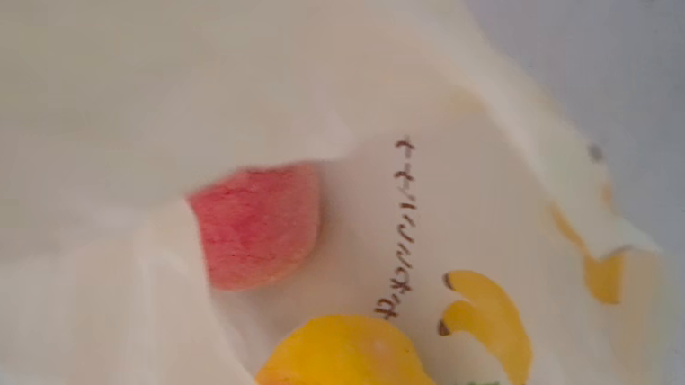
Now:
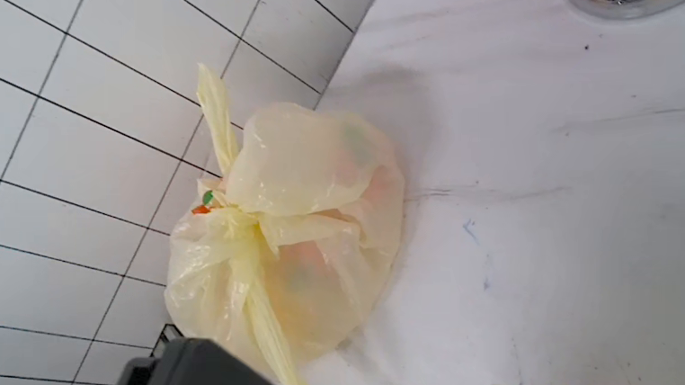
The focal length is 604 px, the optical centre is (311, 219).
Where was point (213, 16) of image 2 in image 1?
out of view
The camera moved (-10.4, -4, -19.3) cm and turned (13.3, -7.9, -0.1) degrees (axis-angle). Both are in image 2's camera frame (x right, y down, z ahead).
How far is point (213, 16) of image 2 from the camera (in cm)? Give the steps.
Same point in image 1: out of view, so can't triangulate
Depth ≈ 62.4 cm
